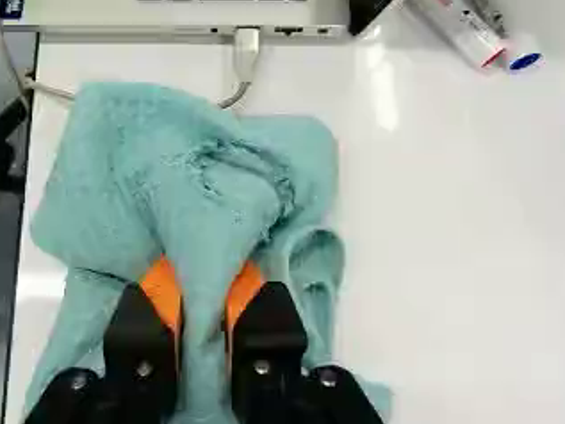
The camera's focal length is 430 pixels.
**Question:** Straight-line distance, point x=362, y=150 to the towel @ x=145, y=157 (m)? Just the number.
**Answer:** 0.129

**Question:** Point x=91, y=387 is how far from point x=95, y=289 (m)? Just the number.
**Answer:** 0.053

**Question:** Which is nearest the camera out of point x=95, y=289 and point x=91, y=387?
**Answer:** point x=91, y=387

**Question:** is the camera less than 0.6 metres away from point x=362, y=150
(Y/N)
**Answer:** Y

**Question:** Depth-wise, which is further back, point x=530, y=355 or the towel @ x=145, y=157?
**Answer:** point x=530, y=355

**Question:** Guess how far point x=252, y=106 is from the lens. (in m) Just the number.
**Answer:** 0.239

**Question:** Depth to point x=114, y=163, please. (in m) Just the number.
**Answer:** 0.159

